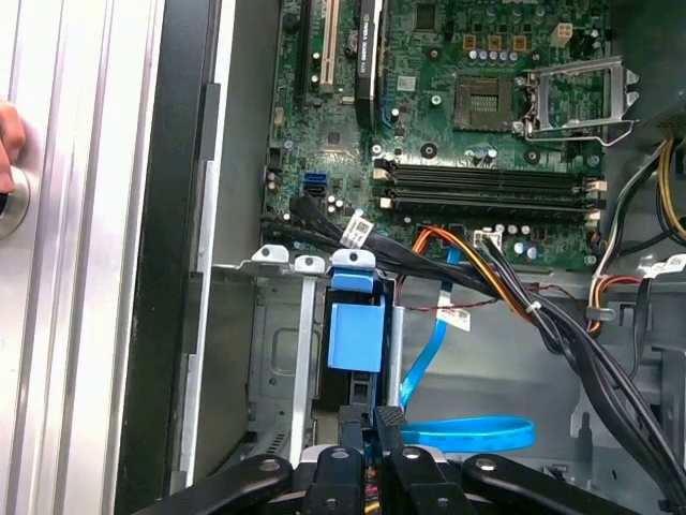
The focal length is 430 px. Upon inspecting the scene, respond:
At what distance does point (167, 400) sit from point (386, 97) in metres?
0.255

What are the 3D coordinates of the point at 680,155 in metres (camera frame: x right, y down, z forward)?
(0.250, -0.079, 0.310)

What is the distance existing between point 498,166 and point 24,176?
1.268ft

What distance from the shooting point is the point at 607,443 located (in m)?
0.251

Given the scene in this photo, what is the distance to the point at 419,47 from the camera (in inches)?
12.62

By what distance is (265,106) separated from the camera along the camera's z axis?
1.007ft

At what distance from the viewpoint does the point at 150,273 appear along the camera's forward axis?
16.1cm

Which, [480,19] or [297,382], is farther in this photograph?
[480,19]

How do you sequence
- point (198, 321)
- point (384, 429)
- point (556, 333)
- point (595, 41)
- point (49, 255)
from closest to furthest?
point (384, 429), point (198, 321), point (556, 333), point (595, 41), point (49, 255)

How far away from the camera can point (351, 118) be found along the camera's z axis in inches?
12.61

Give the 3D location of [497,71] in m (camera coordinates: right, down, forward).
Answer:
(0.117, -0.142, 0.314)

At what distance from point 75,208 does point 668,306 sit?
0.424 metres

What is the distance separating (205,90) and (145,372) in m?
0.111

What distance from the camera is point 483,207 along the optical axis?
280 millimetres

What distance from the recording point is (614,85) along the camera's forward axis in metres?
0.284

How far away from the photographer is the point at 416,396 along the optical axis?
1.051 ft

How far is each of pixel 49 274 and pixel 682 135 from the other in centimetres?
48.7

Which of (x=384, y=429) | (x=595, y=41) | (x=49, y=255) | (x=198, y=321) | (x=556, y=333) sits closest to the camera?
(x=384, y=429)

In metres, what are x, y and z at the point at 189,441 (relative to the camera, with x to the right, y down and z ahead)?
(-0.058, 0.069, 0.162)

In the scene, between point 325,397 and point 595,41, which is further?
point 595,41

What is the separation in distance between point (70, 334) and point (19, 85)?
22.1 cm

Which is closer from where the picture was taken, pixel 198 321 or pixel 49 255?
pixel 198 321

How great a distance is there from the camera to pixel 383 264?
0.252m
